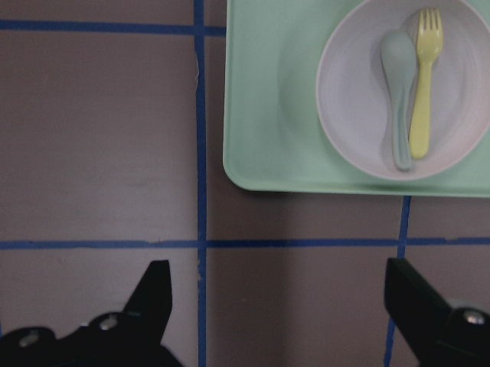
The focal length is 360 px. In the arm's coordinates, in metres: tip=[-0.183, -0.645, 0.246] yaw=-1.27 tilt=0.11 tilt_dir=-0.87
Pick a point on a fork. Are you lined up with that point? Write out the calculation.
Fork: at (431, 34)
Where the gripper would land: (245, 182)
Offset right in the picture ≈ 0.190 m
Offset up in the picture ≈ 0.151 m
Picture right, in the arm's axes = (cos(yaw), sin(yaw)) = (cos(-1.27), sin(-1.27)) = (0.296, -0.955)
Picture up, in the arm's axes = (-sin(yaw), cos(yaw)) = (0.955, 0.296)
Move = offset right * picture right + offset up * picture up = 0.190 * (0.296, -0.955) + 0.151 * (0.955, 0.296) = (0.200, -0.137) m
Target = tip + move = (-0.183, -0.645) + (0.200, -0.137) = (0.017, -0.782) m
Length of the move = sqrt(0.200^2 + (-0.137)^2) = 0.242 m
Lined up (within 0.02 m)? 0.242 >= 0.02, so no
